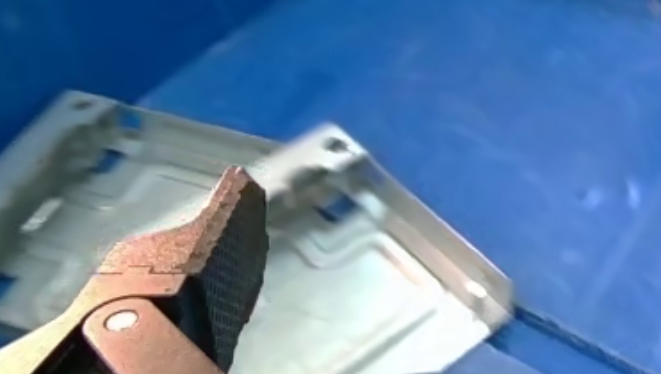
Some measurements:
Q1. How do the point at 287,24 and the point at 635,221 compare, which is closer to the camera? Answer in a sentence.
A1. Weighing the point at 287,24 against the point at 635,221 for camera distance, the nearer is the point at 635,221.

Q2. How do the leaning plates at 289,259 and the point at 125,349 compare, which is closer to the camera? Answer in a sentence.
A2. Weighing the leaning plates at 289,259 against the point at 125,349 for camera distance, the nearer is the point at 125,349.

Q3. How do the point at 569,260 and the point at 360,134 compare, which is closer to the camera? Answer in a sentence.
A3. Weighing the point at 569,260 against the point at 360,134 for camera distance, the nearer is the point at 569,260.

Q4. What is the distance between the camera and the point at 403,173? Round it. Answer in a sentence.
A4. The camera is separated from the point at 403,173 by 36 cm.

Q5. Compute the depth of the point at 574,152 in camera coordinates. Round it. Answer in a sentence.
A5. As far as I can tell, the point at 574,152 is 35 cm from the camera.

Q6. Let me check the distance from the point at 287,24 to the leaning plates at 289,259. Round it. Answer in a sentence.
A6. Going straight from the point at 287,24 to the leaning plates at 289,259 covers 16 cm.

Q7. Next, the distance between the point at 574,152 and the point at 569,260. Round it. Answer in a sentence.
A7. From the point at 574,152 to the point at 569,260 it is 6 cm.

